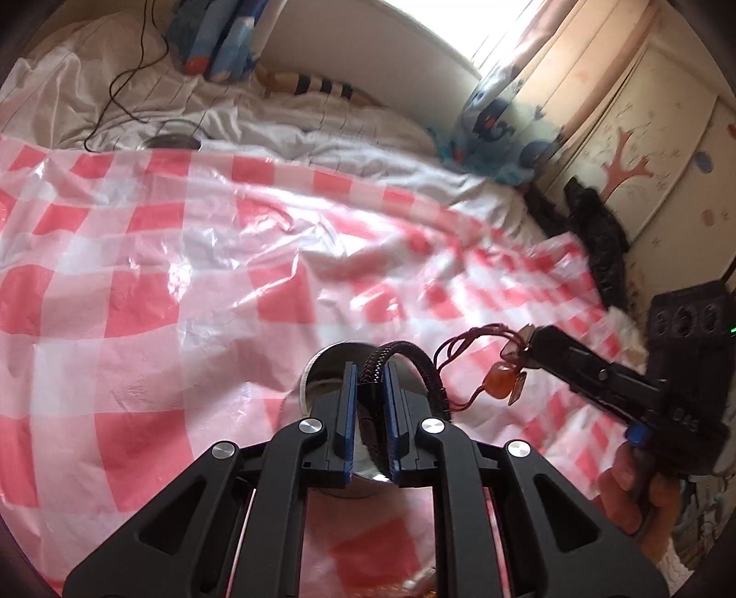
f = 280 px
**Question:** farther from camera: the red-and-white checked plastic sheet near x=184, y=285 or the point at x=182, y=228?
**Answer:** The point at x=182, y=228

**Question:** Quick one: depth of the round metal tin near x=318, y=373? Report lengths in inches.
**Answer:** 6.6 inches

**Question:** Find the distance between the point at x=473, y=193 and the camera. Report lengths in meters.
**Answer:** 0.697 meters

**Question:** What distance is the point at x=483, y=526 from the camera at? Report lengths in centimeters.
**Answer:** 4.0 centimeters

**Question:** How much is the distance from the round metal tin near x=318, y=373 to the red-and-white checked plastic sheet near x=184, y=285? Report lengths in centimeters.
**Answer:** 11.7 centimeters

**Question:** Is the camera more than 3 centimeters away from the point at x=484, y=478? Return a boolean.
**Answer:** True

